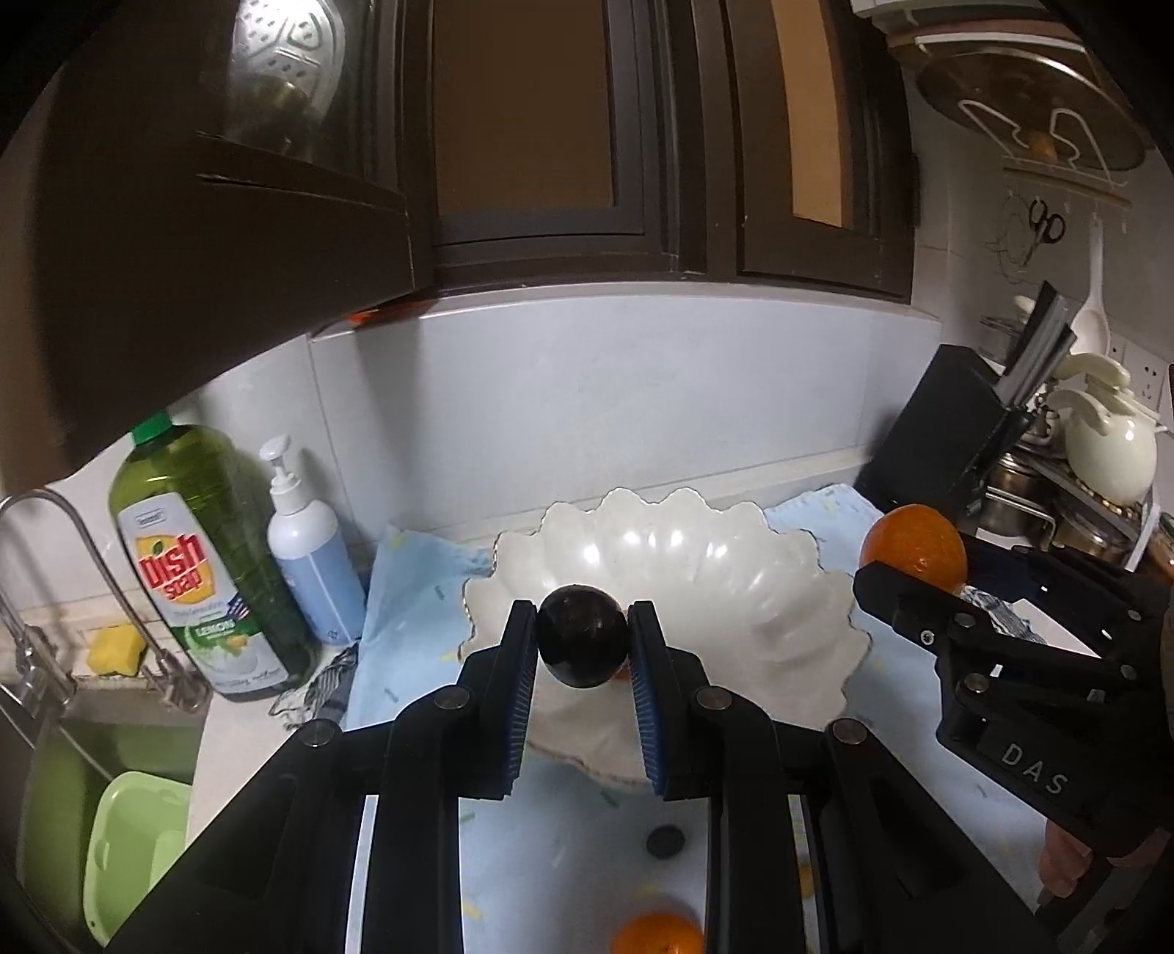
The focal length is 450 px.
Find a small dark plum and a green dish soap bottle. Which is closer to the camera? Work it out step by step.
Small dark plum: pixel (585, 641), depth ≈ 10.9 cm
Green dish soap bottle: pixel (246, 621), depth ≈ 25.1 cm
Comparison: 10.9 < 25.1
Closer to the camera: small dark plum
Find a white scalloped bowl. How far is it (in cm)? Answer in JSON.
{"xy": [743, 594], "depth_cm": 36.1}
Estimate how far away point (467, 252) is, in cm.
40.7
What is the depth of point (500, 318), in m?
0.321
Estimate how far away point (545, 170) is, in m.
0.394
